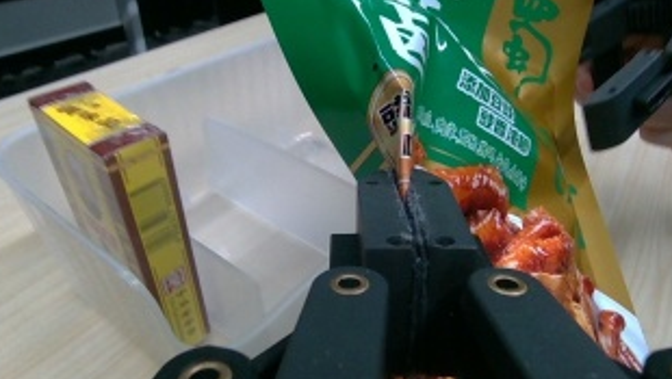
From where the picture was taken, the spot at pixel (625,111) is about 17.1cm away.
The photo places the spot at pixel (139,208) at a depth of 17.7cm.
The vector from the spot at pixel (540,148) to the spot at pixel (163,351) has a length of 17.3cm.
